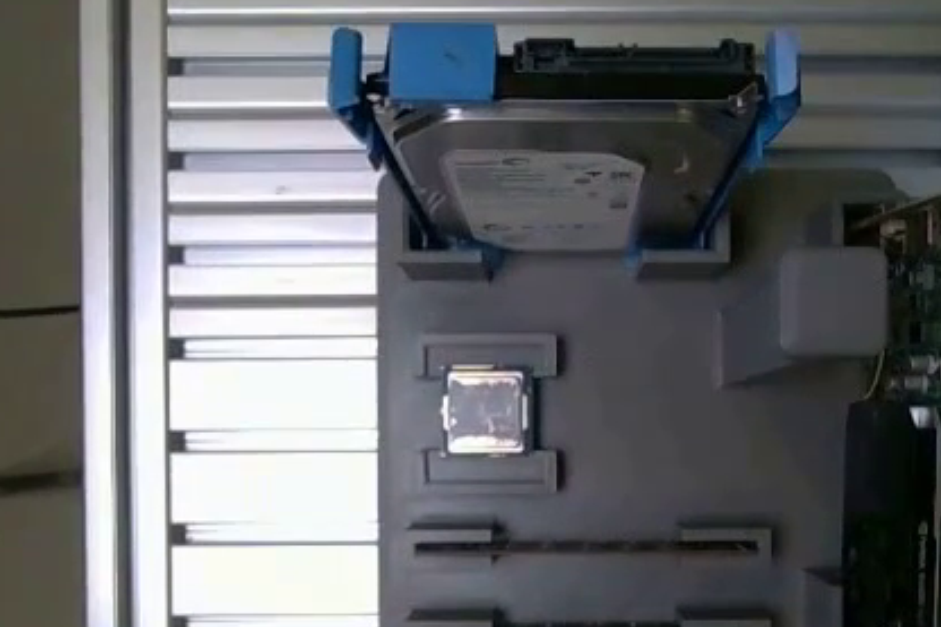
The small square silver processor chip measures 34 millimetres across.
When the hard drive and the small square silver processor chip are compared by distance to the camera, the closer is the hard drive.
